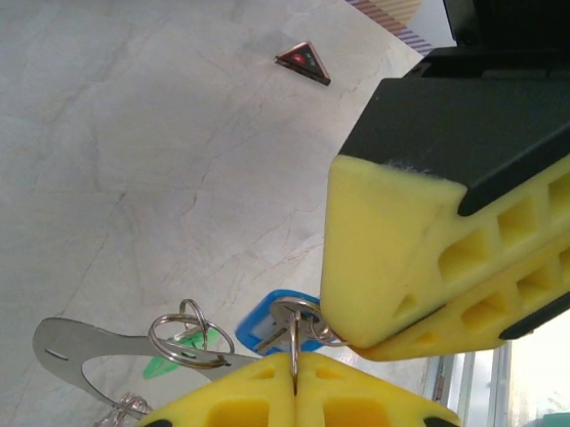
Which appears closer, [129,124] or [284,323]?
[284,323]

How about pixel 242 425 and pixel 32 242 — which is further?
pixel 32 242

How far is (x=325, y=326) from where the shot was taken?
0.10 m

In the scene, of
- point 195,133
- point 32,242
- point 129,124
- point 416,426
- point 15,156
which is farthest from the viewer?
point 195,133

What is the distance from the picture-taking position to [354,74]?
0.51 meters

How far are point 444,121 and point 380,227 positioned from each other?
1.03 inches

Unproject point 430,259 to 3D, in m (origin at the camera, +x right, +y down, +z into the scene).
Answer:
(0.027, 0.008, 0.073)

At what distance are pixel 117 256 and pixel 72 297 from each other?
0.127 ft

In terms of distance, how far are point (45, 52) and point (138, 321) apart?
0.807ft

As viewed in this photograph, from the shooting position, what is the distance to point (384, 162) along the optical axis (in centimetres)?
8.2

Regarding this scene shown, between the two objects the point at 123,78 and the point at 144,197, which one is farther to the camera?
the point at 123,78

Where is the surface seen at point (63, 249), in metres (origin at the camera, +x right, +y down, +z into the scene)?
(-0.147, 0.024, 0.267)

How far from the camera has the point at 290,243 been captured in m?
0.34

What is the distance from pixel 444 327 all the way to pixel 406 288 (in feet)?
0.06

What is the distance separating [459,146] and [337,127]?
0.38m

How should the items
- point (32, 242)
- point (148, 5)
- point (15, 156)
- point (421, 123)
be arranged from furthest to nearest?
point (148, 5) > point (15, 156) > point (32, 242) > point (421, 123)

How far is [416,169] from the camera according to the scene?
0.08 m

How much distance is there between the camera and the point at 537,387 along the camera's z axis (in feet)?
1.18

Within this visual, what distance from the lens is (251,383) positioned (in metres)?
0.07

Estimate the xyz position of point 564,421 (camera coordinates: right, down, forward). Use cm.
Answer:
(23.1, 17.2, 32.0)

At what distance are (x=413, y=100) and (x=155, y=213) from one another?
0.25 m

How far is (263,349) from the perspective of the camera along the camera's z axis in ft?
0.38

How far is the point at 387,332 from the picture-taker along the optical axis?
0.263ft
